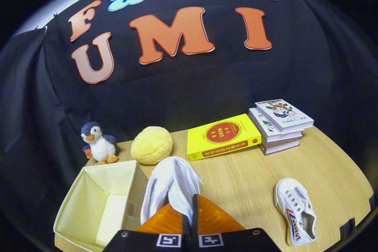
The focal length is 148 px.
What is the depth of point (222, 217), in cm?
9.3
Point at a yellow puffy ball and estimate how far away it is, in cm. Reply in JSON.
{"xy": [152, 144], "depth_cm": 49.1}
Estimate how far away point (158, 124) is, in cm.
79.4
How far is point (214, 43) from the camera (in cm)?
53.6
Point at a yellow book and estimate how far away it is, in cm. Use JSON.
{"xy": [222, 136], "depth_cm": 51.0}
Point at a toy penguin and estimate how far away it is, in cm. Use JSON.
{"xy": [99, 142], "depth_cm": 56.7}
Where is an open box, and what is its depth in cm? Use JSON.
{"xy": [95, 200], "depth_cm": 33.7}
